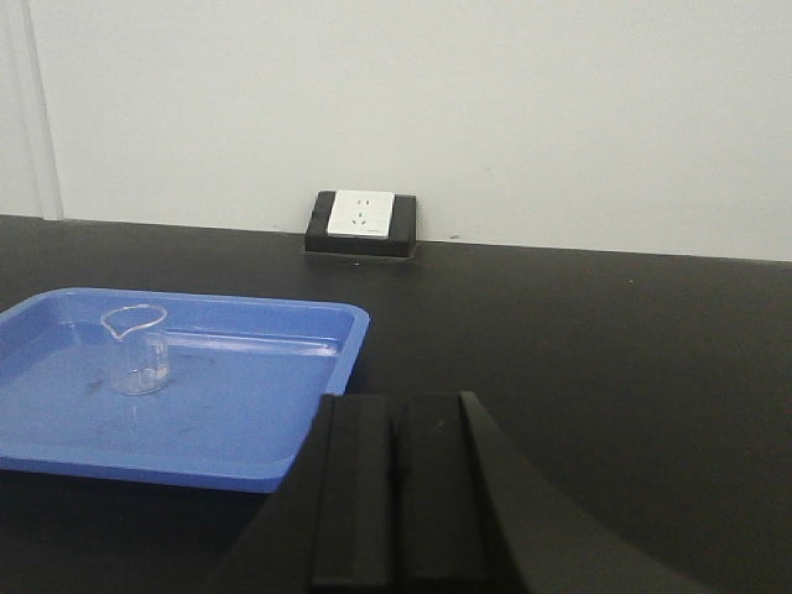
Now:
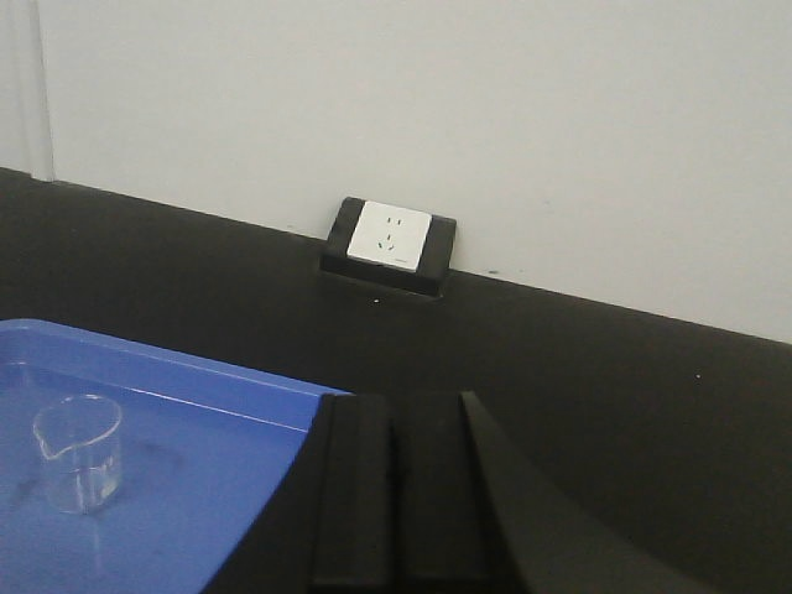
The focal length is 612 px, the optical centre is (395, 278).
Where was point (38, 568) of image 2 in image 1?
[116, 423]
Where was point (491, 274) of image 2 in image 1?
[452, 238]
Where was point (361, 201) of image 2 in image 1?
[333, 191]
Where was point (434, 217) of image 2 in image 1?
[397, 195]
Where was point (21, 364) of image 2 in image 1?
[71, 323]
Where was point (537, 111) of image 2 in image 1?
[466, 93]
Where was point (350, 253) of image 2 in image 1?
[330, 231]
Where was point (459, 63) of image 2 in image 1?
[397, 64]
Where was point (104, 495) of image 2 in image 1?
[159, 377]
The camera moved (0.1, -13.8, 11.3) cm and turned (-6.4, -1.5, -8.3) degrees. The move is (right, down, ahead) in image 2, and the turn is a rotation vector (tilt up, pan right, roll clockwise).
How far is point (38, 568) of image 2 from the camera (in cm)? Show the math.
Same point in image 1: (116, 423)
Lens distortion: small
Without the rotation = (116, 423) rotated by (6.4, 1.5, 8.3) degrees = (127, 312)
Disparity in y = 312 − 568 = -256 px
Pixels from centre = 312 − 278 = 34 px
Depth = (focal length × move down − pixels from centre × move ahead) ÷ disparity = (612 × (-13.8) − 34 × 11.3) ÷ (-256) = (-8445.6 − 384.2) ÷ (-256) = -8829.8 ÷ (-256) = 34.5 cm
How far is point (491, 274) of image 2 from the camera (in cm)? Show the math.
Same point in image 1: (452, 238)
Lens distortion: small
Without the rotation = (452, 238) rotated by (6.4, 1.5, 8.3) degrees = (479, 179)
Disparity in y = 179 − 274 = -95 px
Pixels from centre = 179 − 278 = -99 px
Depth = (focal length × move down − pixels from centre × move ahead) ÷ disparity = (612 × (-13.8) − (-99) × 11.3) ÷ (-95) = (-8445.6 − (-1118.7)) ÷ (-95) = -7326.9 ÷ (-95) = 77.1 cm
